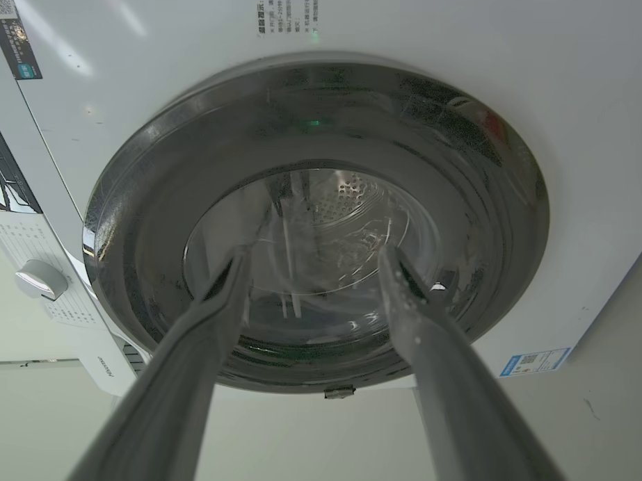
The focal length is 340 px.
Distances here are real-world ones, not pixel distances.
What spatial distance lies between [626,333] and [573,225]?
0.881ft

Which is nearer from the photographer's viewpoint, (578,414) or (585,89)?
(585,89)

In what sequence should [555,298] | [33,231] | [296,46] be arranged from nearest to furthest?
[296,46] < [33,231] < [555,298]

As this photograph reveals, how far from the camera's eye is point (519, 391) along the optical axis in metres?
0.835

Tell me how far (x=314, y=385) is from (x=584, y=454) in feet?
1.863

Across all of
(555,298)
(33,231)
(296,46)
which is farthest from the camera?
(555,298)

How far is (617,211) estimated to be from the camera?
43.6 centimetres

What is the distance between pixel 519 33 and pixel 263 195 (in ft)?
0.929

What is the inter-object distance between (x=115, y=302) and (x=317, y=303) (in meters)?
0.274

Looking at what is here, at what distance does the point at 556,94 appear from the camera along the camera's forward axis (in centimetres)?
32.7

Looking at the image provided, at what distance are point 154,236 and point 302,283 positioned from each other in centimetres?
23.2

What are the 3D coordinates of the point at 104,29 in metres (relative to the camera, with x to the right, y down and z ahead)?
(-0.162, -0.159, 0.245)

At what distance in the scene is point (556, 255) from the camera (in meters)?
0.467

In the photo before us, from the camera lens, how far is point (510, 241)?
37.0 centimetres

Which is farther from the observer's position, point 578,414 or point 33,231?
point 578,414

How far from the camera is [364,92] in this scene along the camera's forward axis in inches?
9.69

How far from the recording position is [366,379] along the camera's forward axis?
1.764 ft

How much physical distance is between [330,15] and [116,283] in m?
0.325

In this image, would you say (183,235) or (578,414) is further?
(578,414)

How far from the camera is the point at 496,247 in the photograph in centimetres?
37.5

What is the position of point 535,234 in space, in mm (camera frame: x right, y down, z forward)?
(226, -6, 365)

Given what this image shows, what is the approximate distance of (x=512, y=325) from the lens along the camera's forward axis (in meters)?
0.554

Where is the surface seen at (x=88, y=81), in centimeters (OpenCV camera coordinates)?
(-18.9, -12.9, 26.6)
